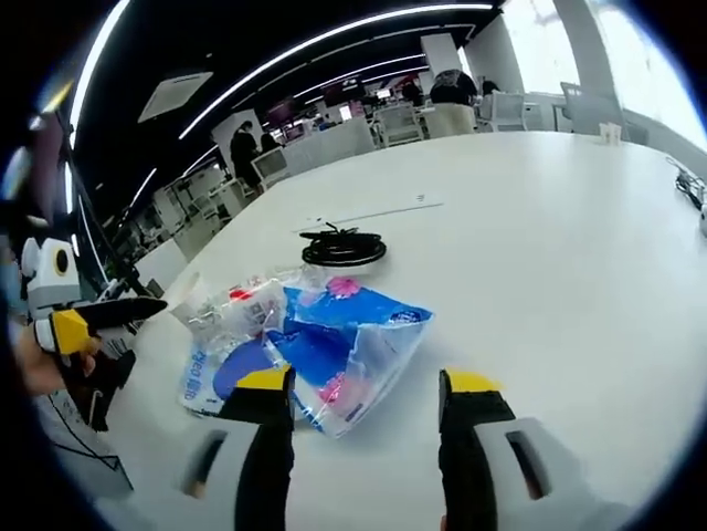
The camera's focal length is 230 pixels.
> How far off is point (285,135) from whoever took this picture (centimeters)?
297.7 centimeters.
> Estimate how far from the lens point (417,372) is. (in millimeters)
161 millimeters.
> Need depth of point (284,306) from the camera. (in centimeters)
21.5 centimeters.
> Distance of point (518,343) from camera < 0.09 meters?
Nope.
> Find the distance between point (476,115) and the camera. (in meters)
2.033 meters.
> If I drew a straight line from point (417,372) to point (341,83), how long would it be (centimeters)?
353.5 centimeters.
